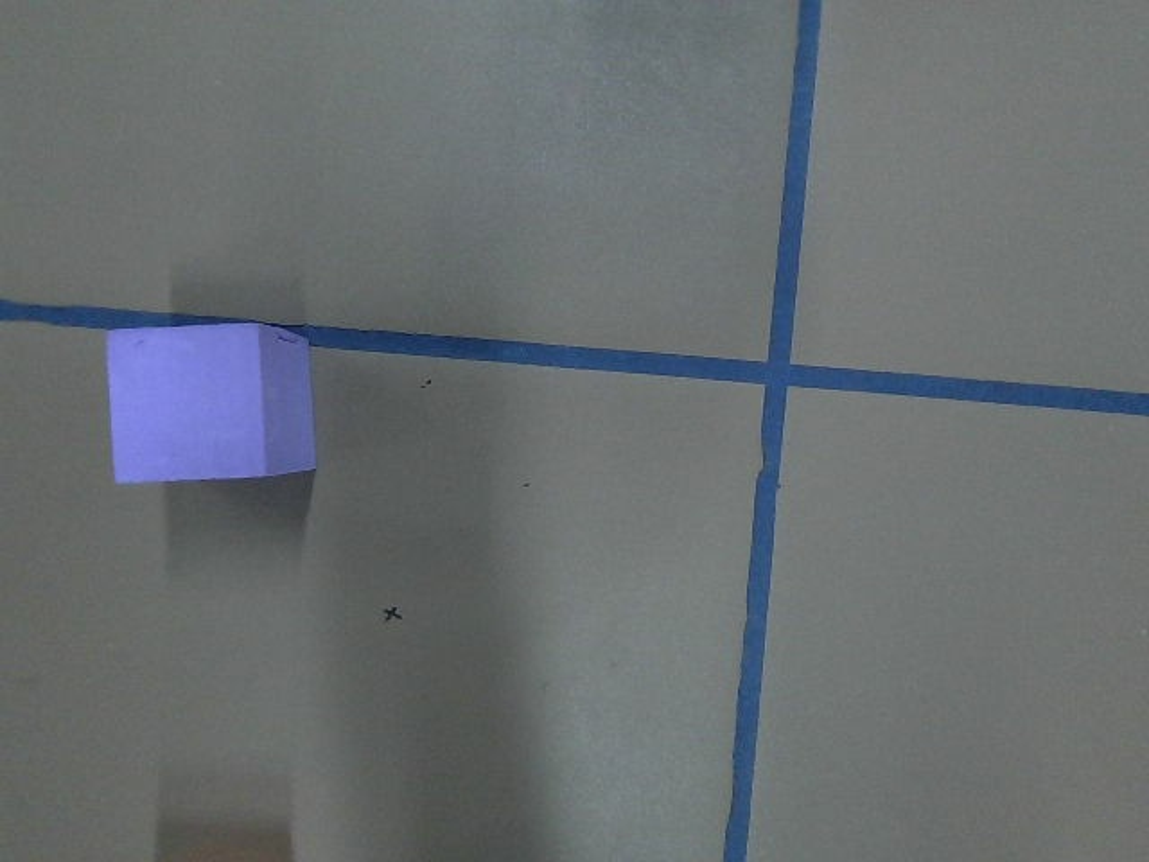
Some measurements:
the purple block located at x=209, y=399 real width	0.078 metres.
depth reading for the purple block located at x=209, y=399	0.322 metres.
